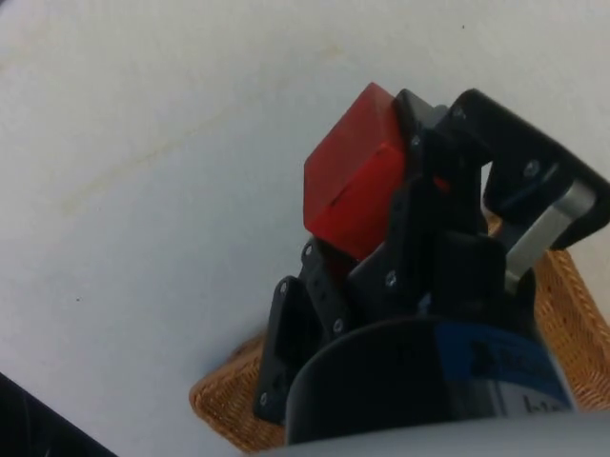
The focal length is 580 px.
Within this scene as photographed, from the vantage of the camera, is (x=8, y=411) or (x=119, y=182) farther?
(x=8, y=411)

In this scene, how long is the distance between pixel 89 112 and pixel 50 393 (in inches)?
14.89

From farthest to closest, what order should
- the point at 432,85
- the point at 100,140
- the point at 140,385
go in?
the point at 140,385 → the point at 100,140 → the point at 432,85

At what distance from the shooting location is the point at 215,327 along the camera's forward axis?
0.617 metres

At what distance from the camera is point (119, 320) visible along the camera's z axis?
0.621 meters

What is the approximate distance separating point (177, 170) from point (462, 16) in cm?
26.3

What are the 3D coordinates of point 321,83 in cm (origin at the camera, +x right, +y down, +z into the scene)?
(1.2, -12.3, 45.8)

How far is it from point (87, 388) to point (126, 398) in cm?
4.6

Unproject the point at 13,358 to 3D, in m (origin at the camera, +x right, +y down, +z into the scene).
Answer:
(-0.333, 0.136, 0.665)

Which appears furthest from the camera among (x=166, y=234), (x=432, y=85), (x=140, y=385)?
(x=140, y=385)

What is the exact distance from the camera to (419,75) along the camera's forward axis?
45.0cm

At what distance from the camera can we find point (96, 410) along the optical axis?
0.709m

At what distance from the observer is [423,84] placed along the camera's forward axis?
1.485ft

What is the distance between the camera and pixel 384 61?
0.445 meters

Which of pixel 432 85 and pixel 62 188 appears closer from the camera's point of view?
pixel 432 85

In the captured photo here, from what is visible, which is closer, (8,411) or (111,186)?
(111,186)

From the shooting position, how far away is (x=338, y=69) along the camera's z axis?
1.479ft

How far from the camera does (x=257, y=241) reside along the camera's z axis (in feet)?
1.801

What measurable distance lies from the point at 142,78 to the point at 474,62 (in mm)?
259

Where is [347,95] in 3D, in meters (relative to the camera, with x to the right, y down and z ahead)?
(0.032, -0.114, 0.462)

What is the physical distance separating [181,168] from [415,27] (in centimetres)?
22.7

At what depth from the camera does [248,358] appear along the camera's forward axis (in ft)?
1.817

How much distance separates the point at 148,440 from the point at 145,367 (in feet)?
0.434
